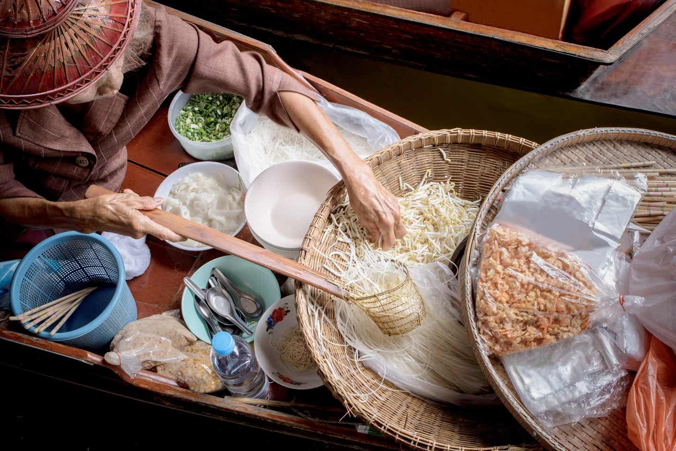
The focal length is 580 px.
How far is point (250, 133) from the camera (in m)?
1.07
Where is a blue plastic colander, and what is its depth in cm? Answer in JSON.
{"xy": [72, 276], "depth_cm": 96.1}
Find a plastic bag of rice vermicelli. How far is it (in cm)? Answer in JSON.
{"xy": [293, 145], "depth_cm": 108.7}
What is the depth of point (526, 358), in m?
0.69
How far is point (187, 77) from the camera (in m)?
0.91
